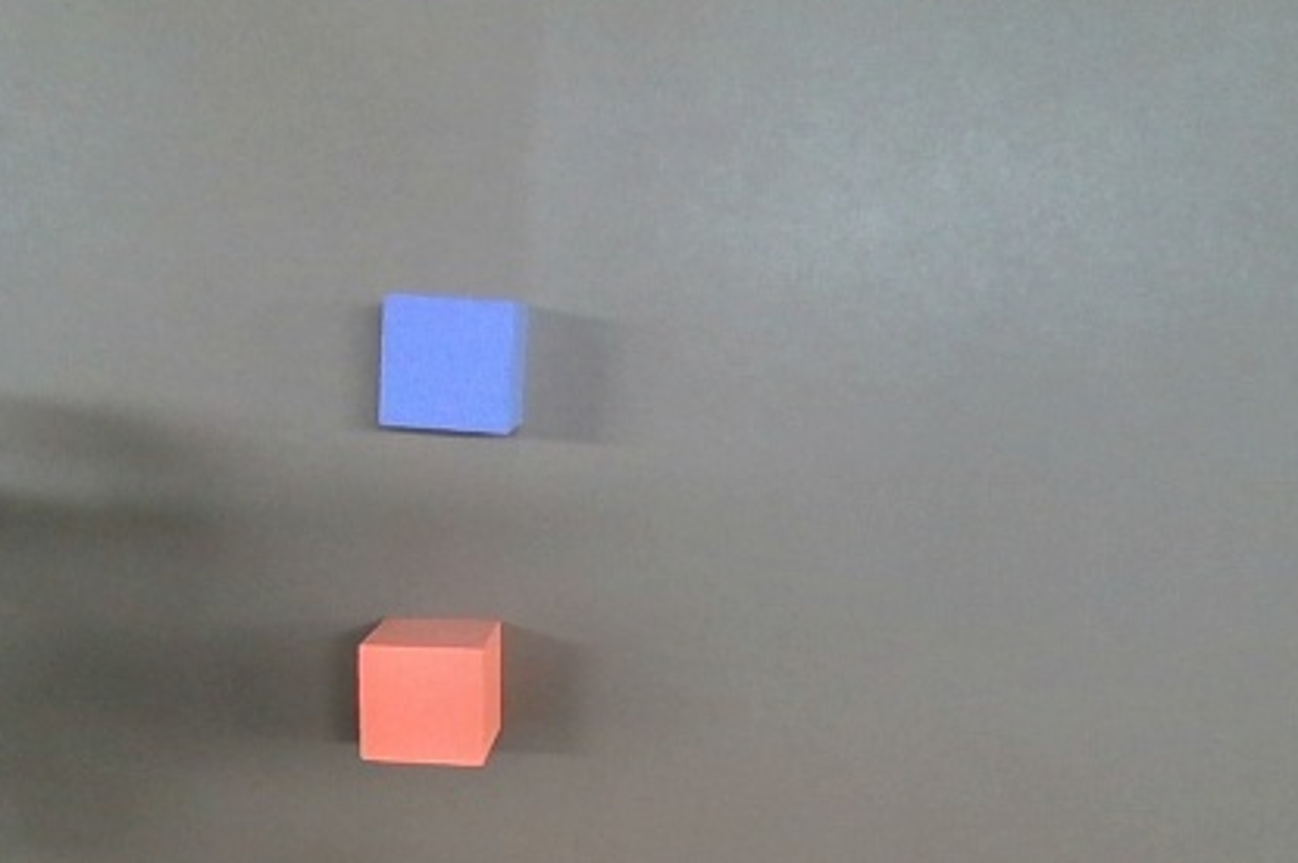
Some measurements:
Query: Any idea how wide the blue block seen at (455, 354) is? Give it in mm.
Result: approx. 66 mm
